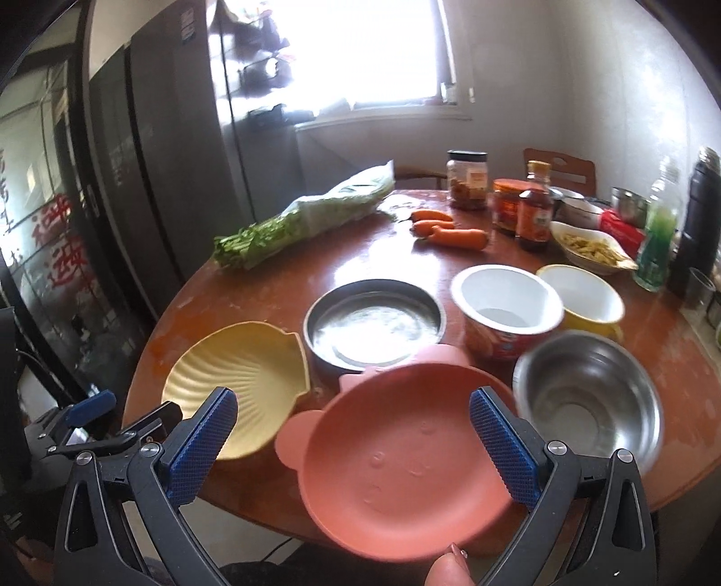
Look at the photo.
camera depth of the eared plate at (x=397, y=459): 171 mm
camera depth of the table at (x=270, y=288): 384 mm
more remote of the cup bowl at (x=506, y=307) and the carrots at (x=450, y=232): The carrots
